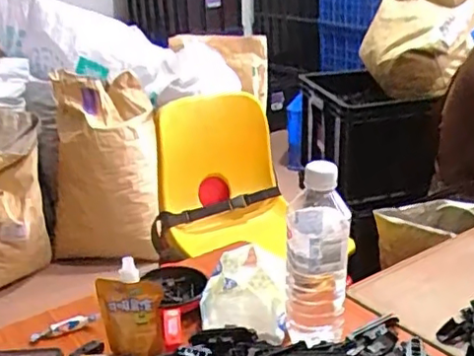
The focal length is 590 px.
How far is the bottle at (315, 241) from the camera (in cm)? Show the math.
Edges: (320, 159), (312, 345)
Actual span ≈ 19.9 cm
Span in the image = √((320 − 312)² + (345 − 159)²) = 186 px
Distance = focal length × actual span ÷ span in the image = 590 × 19.9 ÷ 186 = 63.1 cm
